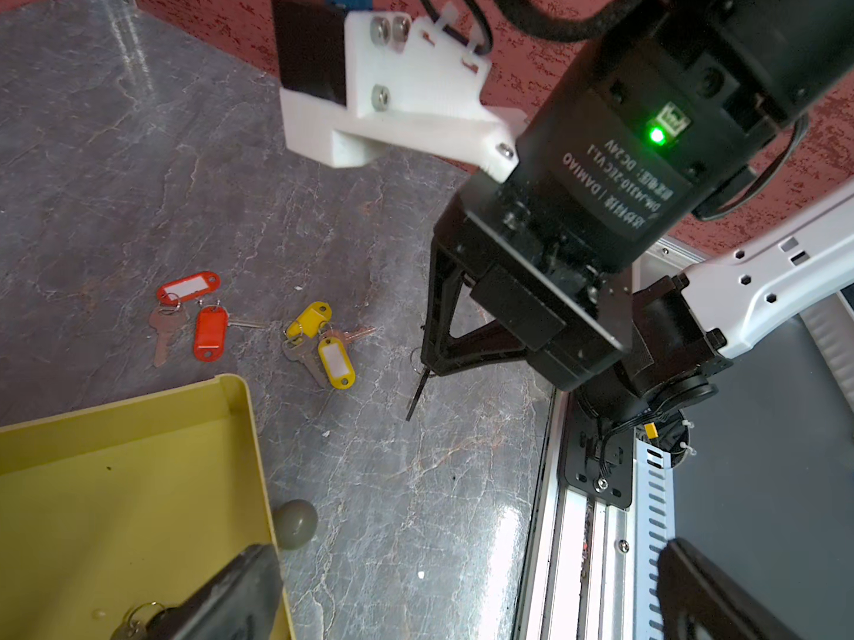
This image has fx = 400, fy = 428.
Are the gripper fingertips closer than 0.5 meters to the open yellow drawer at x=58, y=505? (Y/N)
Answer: Y.
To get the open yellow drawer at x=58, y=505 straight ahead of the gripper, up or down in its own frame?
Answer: Down.
